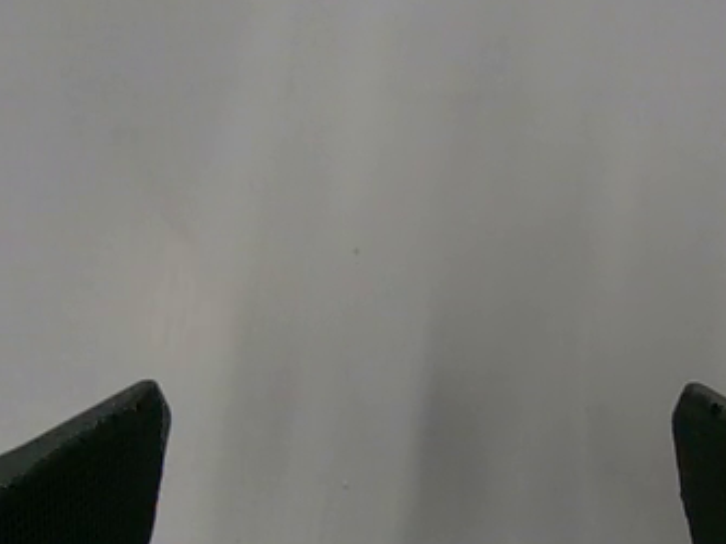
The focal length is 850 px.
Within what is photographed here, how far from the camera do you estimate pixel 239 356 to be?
11.94 inches

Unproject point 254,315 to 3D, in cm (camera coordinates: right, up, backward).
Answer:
(-4.0, -1.6, -30.8)

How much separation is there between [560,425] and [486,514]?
0.119ft

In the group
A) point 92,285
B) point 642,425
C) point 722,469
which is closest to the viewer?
point 722,469

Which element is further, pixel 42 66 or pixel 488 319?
pixel 42 66

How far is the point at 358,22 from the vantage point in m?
0.35

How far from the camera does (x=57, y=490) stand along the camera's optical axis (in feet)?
0.33

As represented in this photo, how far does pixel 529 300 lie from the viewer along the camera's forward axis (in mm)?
279

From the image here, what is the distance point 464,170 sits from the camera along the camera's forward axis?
1.012 ft

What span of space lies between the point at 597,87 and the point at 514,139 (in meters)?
0.04

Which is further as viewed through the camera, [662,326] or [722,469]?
[662,326]

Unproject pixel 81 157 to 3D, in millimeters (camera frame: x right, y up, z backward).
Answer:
(-119, 47, -368)

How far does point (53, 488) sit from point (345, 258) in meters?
0.21

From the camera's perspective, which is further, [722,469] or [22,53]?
[22,53]

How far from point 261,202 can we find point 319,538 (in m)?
0.13

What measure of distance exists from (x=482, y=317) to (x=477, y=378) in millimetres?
21

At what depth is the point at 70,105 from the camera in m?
0.38

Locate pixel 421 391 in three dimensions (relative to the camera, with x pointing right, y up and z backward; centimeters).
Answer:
(1.8, -3.9, -27.6)

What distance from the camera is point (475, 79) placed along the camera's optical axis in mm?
324

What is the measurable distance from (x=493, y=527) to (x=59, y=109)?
262 millimetres

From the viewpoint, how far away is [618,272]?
27.5 centimetres

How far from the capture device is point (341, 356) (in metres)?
0.29

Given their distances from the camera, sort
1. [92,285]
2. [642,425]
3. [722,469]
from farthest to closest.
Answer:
[92,285], [642,425], [722,469]
